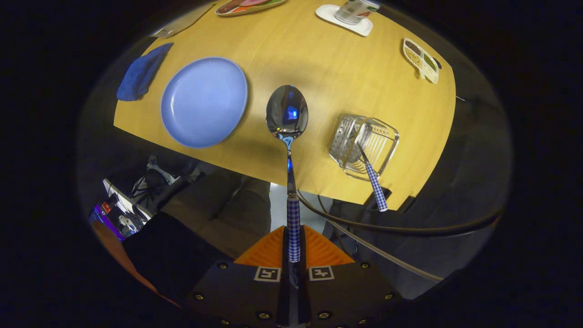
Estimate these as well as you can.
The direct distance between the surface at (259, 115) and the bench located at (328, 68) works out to 17.6 centimetres.
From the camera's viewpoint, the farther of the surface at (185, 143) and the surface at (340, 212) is the surface at (340, 212).
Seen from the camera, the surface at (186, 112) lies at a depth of 23.2 centimetres.
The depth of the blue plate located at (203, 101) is 23.0 centimetres.
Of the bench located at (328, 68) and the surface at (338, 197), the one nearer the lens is the bench located at (328, 68).
